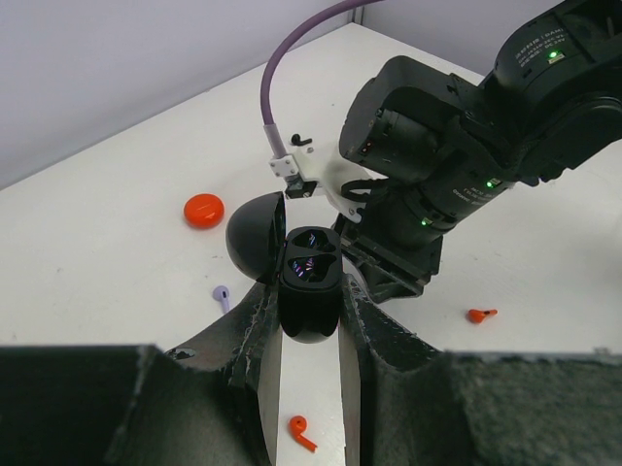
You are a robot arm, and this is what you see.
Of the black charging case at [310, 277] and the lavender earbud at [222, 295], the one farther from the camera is the lavender earbud.
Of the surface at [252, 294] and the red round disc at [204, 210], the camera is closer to the surface at [252, 294].
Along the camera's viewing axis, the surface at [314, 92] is 67 cm out.
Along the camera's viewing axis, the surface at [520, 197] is 52 cm out.
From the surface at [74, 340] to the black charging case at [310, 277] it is 36 cm.
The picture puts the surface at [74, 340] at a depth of 38 cm.
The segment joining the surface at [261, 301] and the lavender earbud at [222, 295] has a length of 31 cm.
